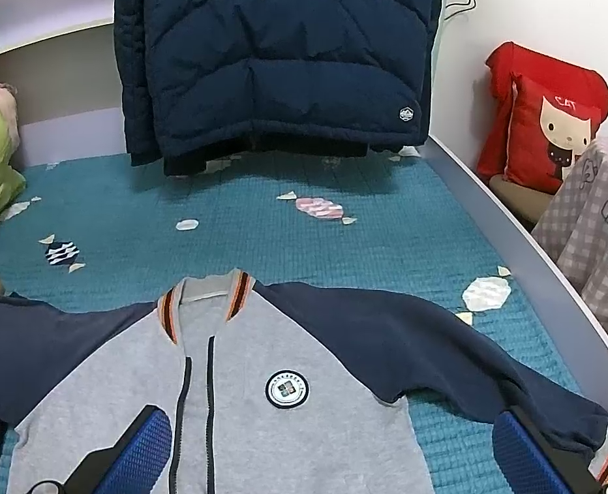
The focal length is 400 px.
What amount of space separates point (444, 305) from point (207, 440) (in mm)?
379

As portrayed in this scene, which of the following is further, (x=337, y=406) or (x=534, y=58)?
(x=534, y=58)

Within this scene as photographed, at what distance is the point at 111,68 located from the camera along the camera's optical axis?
0.873m

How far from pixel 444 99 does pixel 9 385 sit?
3.865 ft

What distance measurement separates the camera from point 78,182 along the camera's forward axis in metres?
0.895

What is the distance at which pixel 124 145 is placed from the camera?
1.008m

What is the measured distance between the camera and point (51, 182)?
35.66 inches

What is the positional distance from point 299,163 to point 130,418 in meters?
0.704

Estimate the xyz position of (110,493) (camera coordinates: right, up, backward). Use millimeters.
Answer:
(-45, -53, -70)

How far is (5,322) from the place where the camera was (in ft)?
1.364

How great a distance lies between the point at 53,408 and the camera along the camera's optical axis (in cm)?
38.4

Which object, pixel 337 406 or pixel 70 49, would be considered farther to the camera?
pixel 70 49

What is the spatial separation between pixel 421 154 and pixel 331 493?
85.1 centimetres

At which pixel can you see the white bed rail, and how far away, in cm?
(557, 290), 50.3 cm

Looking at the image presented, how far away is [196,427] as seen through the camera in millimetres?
397

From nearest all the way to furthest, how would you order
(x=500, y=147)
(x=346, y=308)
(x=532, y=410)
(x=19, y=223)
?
(x=532, y=410) < (x=346, y=308) < (x=19, y=223) < (x=500, y=147)

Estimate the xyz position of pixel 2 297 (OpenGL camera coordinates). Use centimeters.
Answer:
(-41.4, -5.3, -43.5)

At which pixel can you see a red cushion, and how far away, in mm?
[544, 121], 909 mm

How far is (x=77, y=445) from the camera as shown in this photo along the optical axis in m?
0.358
